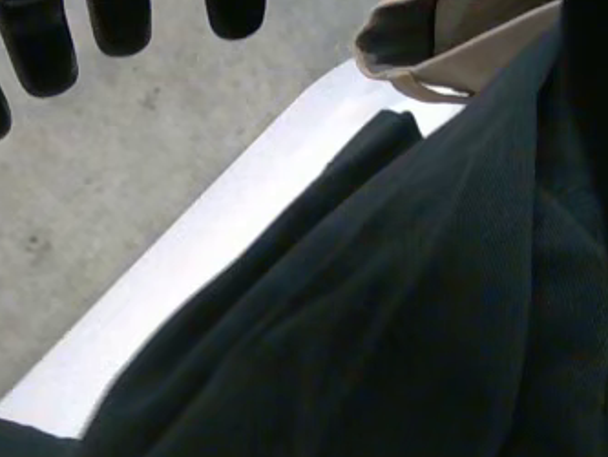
does the surface at x=30, y=311 sit further than 14 inches away from the lens
Yes or no?
Yes
does the surface at x=48, y=225 sit further than 13 inches away from the lens
Yes or no?
Yes
does the surface at x=84, y=265 sit further than 10 inches away from the lens
Yes or no?
Yes
does the surface at x=39, y=147 sit further than 10 inches away from the lens
Yes or no?
Yes
